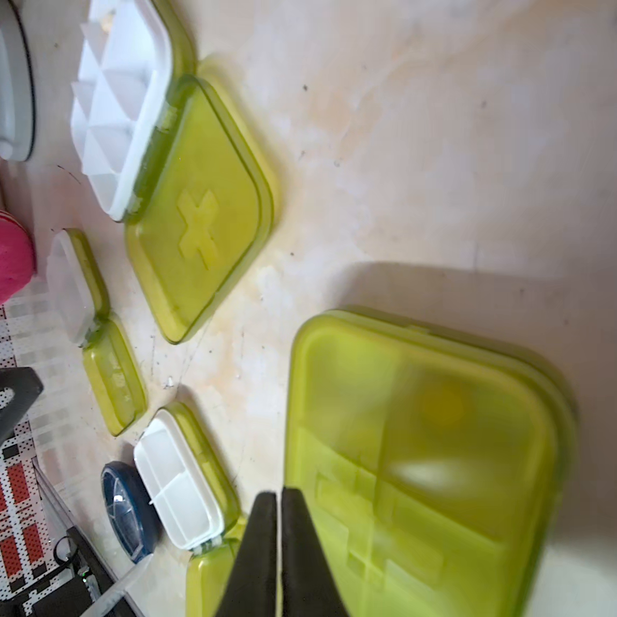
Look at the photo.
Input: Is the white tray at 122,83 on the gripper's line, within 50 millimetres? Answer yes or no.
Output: no
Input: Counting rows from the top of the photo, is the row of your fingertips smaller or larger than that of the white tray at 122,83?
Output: larger
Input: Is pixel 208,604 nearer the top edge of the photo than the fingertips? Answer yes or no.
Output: no
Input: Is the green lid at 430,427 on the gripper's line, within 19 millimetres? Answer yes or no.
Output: no
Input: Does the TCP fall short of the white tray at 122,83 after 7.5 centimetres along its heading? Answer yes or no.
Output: yes
